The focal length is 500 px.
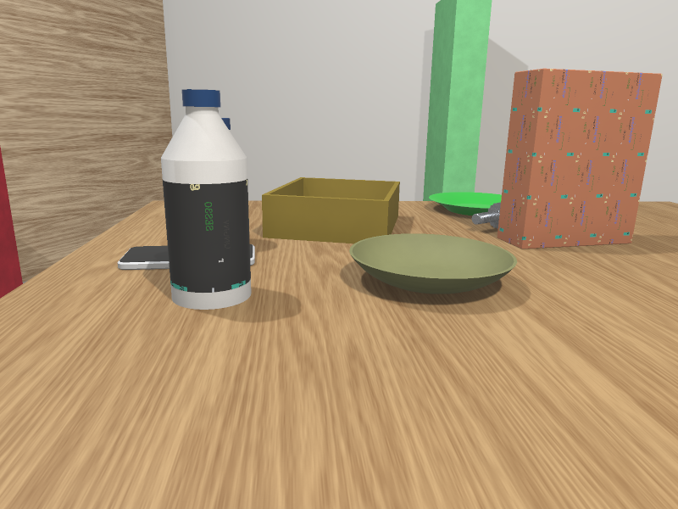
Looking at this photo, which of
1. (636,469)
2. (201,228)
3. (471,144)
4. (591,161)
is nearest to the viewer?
(636,469)

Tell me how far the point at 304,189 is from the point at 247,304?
419 mm

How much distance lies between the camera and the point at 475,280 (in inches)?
16.65

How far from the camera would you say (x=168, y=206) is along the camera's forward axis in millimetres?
407

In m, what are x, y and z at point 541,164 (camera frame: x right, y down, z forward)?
(0.244, -0.109, 0.601)

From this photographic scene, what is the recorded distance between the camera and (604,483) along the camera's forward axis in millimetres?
229

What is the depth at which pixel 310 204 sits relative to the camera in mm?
636

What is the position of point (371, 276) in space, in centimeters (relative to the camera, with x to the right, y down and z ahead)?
(3.3, 2.3, 51.1)

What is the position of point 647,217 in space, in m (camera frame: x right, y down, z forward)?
(0.522, -0.062, 0.843)

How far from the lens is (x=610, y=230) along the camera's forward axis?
0.652m

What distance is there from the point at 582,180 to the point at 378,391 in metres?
0.460

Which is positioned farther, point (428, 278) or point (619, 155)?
point (619, 155)

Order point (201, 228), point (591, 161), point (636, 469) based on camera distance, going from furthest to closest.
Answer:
point (591, 161)
point (201, 228)
point (636, 469)

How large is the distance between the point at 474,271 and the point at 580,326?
5.18 inches

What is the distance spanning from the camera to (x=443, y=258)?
54.8 centimetres

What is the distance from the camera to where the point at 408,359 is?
13.41 inches

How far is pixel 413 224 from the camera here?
0.758 meters

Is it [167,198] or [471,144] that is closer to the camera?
[167,198]

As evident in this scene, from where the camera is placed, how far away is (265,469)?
0.765 ft

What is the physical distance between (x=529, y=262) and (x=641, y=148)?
22.4cm

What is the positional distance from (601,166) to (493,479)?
515 millimetres

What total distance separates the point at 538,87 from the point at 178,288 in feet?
1.501

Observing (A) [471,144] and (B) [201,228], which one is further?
(A) [471,144]
